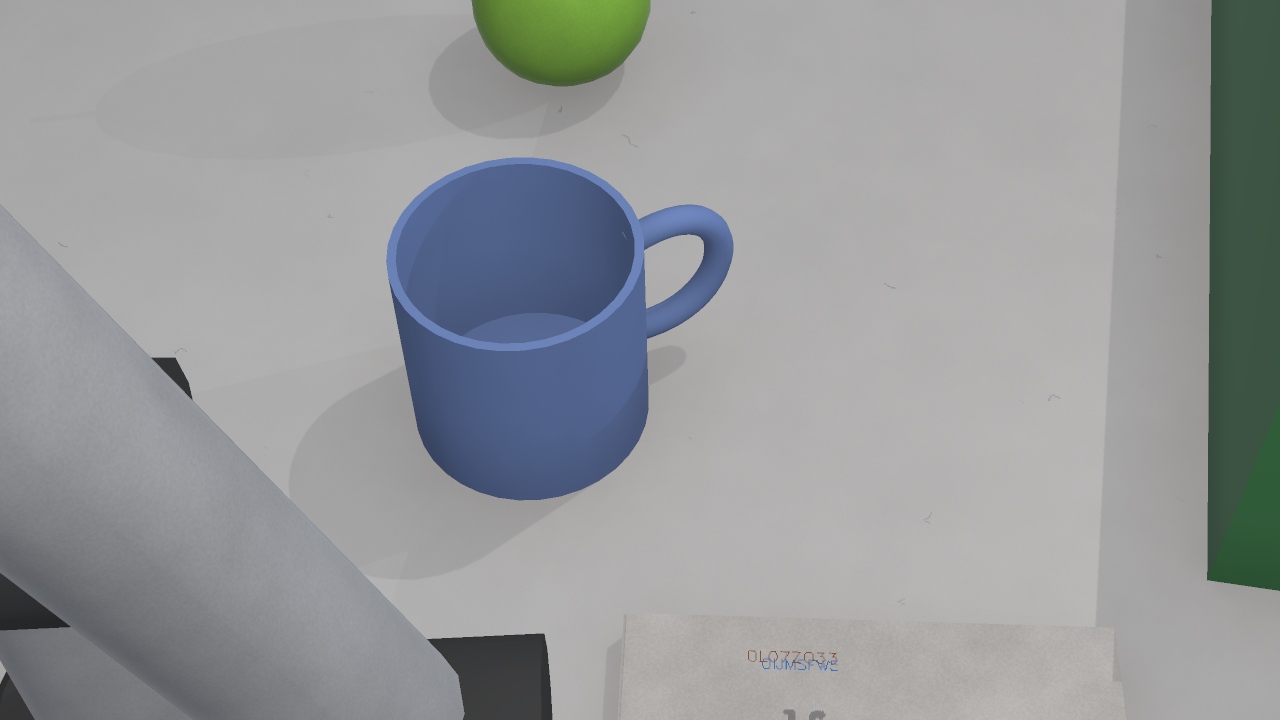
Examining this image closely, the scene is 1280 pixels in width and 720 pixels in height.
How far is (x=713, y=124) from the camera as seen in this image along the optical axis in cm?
74.0

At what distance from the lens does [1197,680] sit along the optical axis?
0.59 metres

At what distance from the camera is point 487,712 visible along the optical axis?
47.5 centimetres

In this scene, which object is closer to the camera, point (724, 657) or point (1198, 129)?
point (724, 657)

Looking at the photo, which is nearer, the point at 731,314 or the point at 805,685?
the point at 805,685

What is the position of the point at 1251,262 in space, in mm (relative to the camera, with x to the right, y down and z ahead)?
(196, -31, 606)

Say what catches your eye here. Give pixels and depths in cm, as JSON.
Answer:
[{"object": "mug", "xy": [530, 285], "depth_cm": 66.6}]

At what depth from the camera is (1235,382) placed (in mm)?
605

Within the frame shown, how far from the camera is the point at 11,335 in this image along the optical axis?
0.32 meters

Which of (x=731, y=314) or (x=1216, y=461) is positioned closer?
(x=1216, y=461)

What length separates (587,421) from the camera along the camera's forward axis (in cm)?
60.8

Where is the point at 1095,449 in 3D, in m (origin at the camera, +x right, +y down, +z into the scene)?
(0.155, 0.030, 0.640)

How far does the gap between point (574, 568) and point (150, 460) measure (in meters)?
0.27

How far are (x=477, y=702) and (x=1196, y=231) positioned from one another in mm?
360

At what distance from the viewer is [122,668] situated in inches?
19.34

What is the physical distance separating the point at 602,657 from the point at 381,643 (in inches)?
6.60

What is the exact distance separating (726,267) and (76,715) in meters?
0.26

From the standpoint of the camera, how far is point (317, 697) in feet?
1.38
